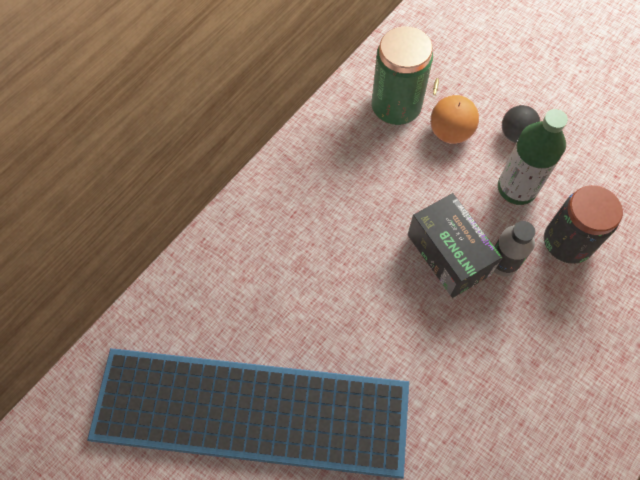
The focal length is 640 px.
[INFO] shallower of the keyboard and the ball: The keyboard
[INFO] width of the bottle at (514,247): 2 in
[INFO] the bottle at (514,247) distance from lens: 36 in
